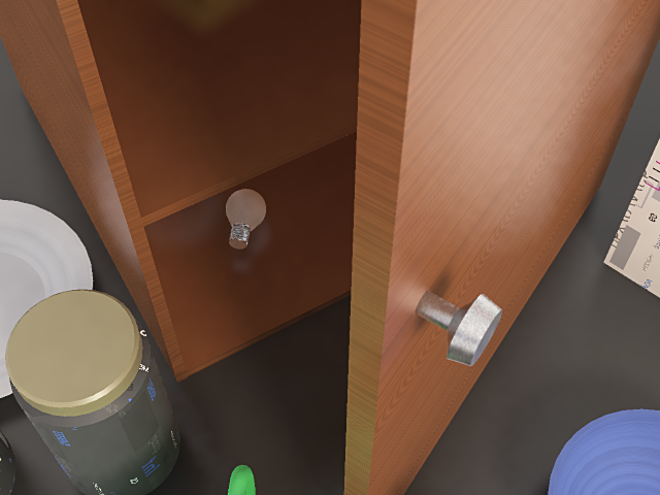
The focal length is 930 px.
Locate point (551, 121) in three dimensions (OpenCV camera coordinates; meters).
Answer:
(0.097, -0.055, 0.407)

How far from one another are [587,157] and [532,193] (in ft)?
0.433

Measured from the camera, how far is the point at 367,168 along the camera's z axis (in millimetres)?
257

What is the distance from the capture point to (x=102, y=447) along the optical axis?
1.676 ft

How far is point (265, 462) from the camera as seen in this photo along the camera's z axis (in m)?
0.606

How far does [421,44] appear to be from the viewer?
216mm

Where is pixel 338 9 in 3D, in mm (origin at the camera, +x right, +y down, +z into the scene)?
(5, -146, 570)

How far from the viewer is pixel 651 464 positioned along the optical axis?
0.594m

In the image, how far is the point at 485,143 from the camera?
0.319 metres

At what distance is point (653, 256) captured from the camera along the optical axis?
2.130ft

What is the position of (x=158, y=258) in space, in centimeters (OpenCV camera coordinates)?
(-12.7, 0.8, 68.5)

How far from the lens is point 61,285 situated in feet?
2.196

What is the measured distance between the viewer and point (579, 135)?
499mm

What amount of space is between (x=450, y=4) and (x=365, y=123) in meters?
0.039

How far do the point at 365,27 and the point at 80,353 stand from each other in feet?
1.055

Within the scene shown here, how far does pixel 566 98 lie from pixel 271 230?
1.071 ft
